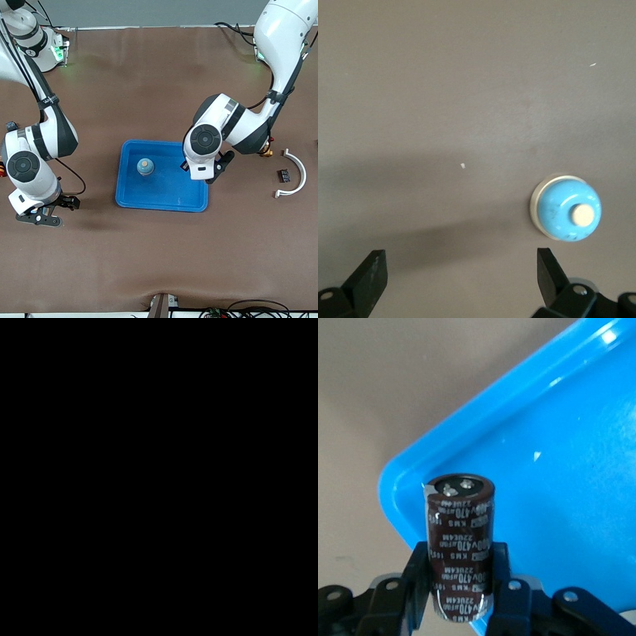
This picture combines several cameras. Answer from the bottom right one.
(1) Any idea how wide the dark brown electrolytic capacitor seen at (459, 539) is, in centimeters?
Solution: Approx. 2.7 cm
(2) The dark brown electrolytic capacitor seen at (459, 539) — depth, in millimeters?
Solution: Approx. 128 mm
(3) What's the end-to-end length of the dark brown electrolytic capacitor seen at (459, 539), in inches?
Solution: Approx. 2.5 in
